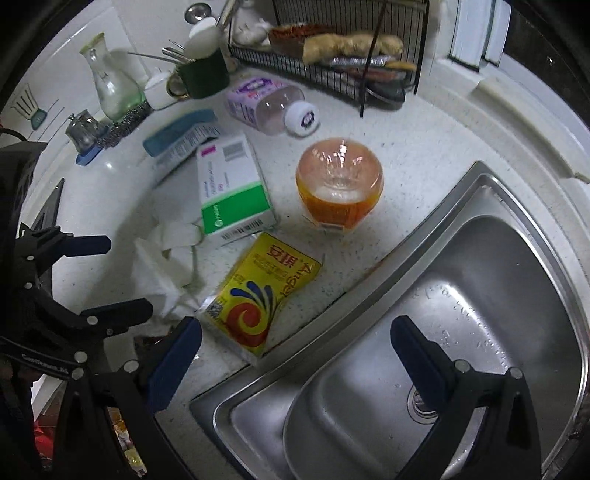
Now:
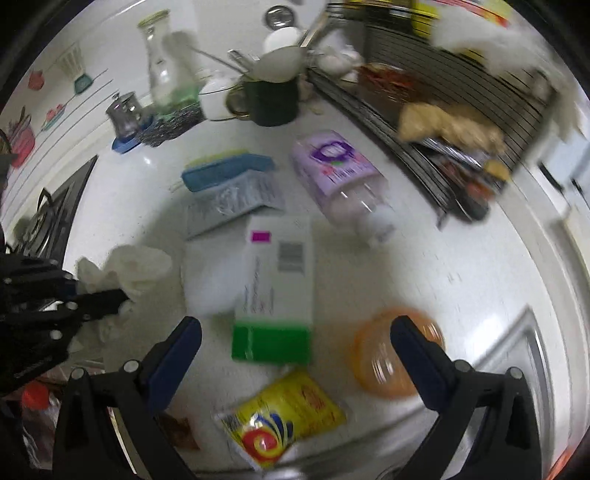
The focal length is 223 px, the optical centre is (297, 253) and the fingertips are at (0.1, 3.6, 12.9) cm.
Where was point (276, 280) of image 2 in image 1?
[226, 167]
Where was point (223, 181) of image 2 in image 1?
[177, 138]
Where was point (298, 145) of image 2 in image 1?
[228, 90]
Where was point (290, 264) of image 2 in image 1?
[234, 155]
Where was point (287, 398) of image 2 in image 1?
[258, 262]
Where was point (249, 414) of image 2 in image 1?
[228, 293]
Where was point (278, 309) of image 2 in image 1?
[233, 181]
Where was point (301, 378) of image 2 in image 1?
[268, 240]
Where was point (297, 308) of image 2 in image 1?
[248, 175]
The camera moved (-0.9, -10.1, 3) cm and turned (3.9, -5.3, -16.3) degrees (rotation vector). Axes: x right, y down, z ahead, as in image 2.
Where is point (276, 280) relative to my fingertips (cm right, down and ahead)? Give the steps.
In image 1: (226, 167)
Lens distortion: too large to triangulate
Estimated depth ≈ 17.4 cm
Right of the camera = (x − centre x) × depth / focal length = (276 − 297) × 17.4 / 223 = -1.6 cm
Down from the camera = (y − centre y) × depth / focal length = (280 − 253) × 17.4 / 223 = 2.1 cm
From the fingertips = (right, down, depth) − fingertips = (-1.6, 2.1, 17.4) − (0.1, 3.6, 12.9) = (-1.7, -1.5, 4.5) cm
Would the fingertips close on that exact spot? no
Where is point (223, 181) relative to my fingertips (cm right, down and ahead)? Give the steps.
In image 1: (177, 138)
Lens distortion: too large to triangulate
Estimated depth ≈ 26.7 cm
Right of the camera ≈ -9.6 cm
Down from the camera ≈ -9.3 cm
From the fingertips = (right, down, depth) − fingertips = (-9.6, -9.3, 26.7) − (0.1, 3.6, 12.9) = (-9.7, -12.9, 13.8) cm
Would the fingertips close on that exact spot? no
